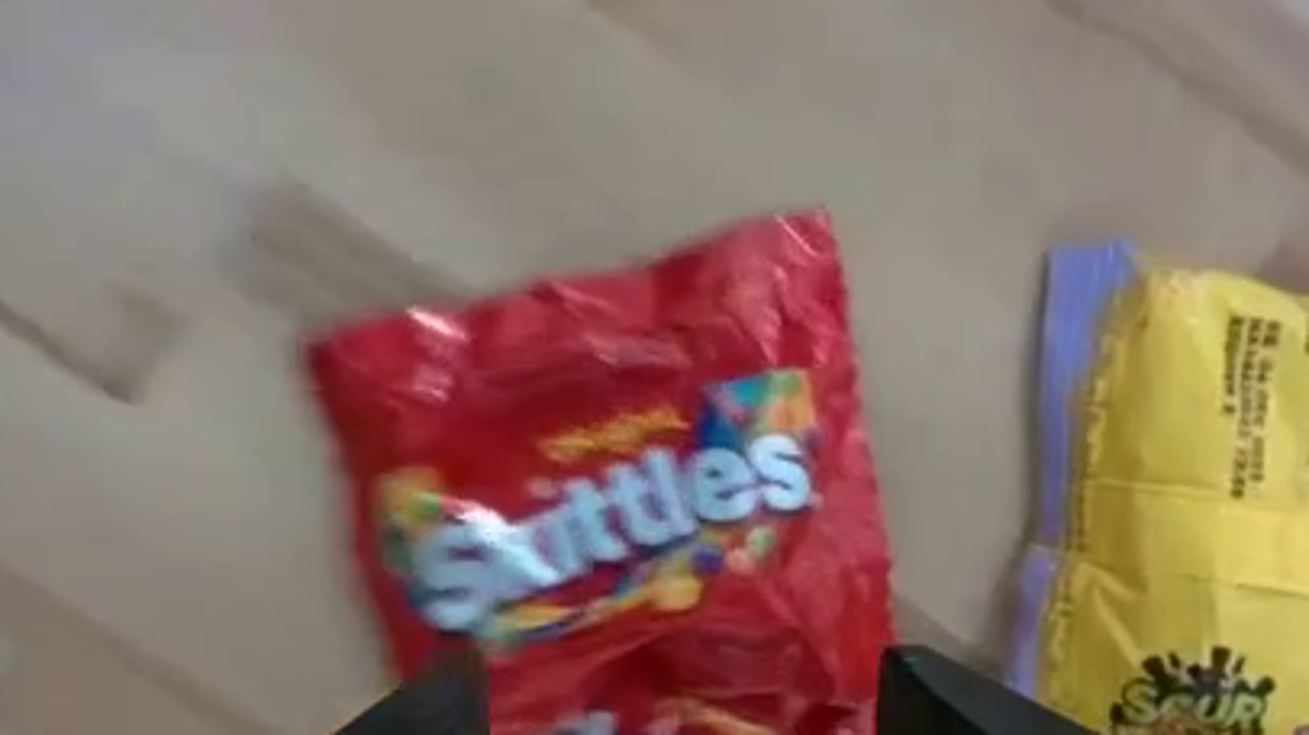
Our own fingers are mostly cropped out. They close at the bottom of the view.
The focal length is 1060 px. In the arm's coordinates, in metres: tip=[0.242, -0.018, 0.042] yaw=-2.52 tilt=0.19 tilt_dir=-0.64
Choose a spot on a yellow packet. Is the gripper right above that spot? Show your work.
Yellow packet: at (1265, 517)
Going straight down, the gripper lands at: (703, 609)
Error right in the picture ≈ 0.078 m
Error up in the picture ≈ 0.013 m
Picture right, in the arm's axes = (cos(yaw), sin(yaw)) = (cos(-2.52), sin(-2.52)) = (-0.813, -0.582)
Picture up, in the arm's axes = (-sin(yaw), cos(yaw)) = (0.582, -0.813)
Move = error right × picture right + error up × picture up = 0.078 × (-0.813, -0.582) + 0.013 × (0.582, -0.813) = (-0.056, -0.056) m
Target = tip + move = (0.242, -0.018) + (-0.056, -0.056) = (0.186, -0.074) m
Length of the move = √((-0.056)² + (-0.056)²) = 0.079 m
Lined up (within 0.02 m)? 0.079 ≥ 0.02, so no
